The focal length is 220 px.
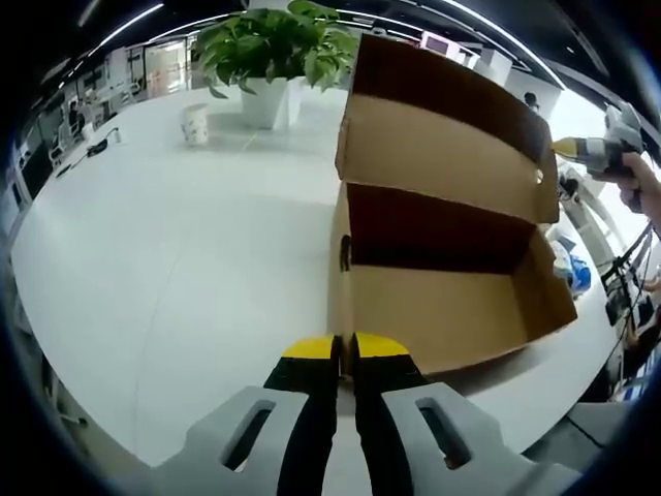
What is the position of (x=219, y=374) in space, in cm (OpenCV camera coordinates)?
(-10.6, 11.8, 14.3)

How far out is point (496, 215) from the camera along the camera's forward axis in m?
0.201

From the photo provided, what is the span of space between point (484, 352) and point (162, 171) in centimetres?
58.1

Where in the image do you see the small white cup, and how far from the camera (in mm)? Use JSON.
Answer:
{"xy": [196, 123], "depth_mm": 324}

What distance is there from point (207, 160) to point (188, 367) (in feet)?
1.124

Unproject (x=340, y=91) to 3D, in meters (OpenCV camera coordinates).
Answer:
(0.001, -0.643, 0.797)

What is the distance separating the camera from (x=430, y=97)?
0.197 metres

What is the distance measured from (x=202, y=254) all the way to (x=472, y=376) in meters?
0.331

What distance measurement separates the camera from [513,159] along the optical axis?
0.226m

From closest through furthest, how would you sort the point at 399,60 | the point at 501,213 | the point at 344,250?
the point at 344,250 < the point at 399,60 < the point at 501,213

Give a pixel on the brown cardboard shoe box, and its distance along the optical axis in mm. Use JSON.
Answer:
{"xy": [444, 238], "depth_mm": 227}

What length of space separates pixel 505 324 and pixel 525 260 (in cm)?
10.5

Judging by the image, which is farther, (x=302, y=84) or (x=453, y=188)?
(x=302, y=84)

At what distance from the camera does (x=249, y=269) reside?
217mm

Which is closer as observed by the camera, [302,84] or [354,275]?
[354,275]

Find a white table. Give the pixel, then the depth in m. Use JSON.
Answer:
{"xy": [155, 258], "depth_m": 0.197}

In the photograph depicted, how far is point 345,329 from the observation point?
0.108 m

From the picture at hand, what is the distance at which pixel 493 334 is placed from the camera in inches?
7.82

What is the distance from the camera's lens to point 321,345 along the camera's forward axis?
0.092 meters

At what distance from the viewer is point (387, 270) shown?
0.782 feet
